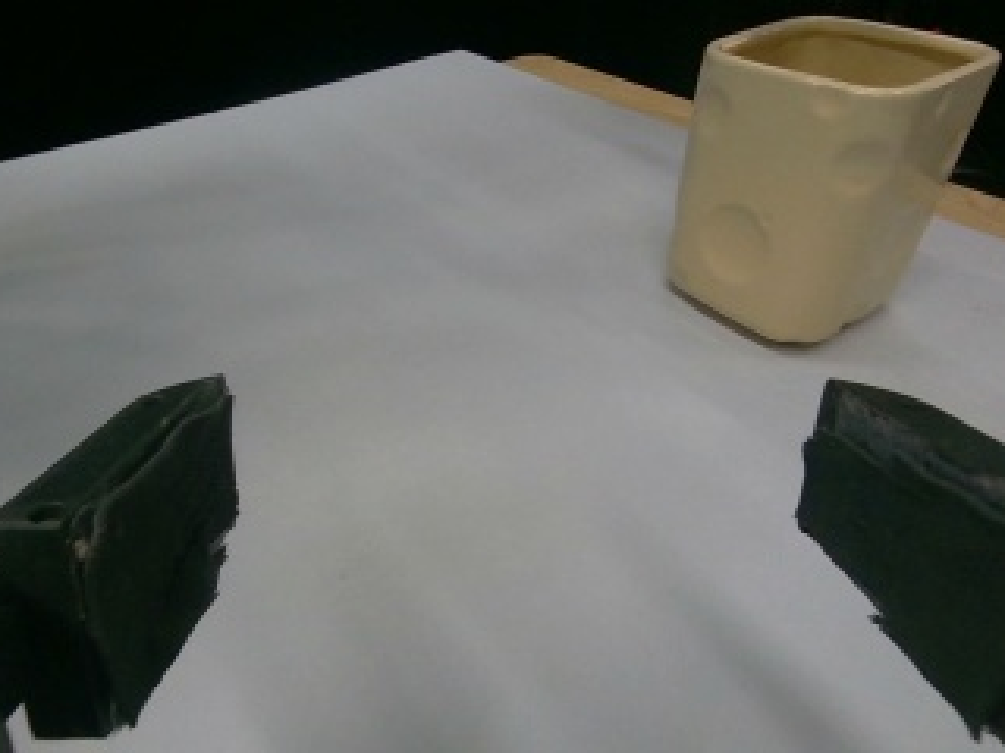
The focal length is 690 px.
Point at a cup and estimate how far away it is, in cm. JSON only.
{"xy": [814, 174], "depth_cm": 23.8}
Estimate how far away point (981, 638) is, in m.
0.07
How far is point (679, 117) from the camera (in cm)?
53.4
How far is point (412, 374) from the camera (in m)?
0.29
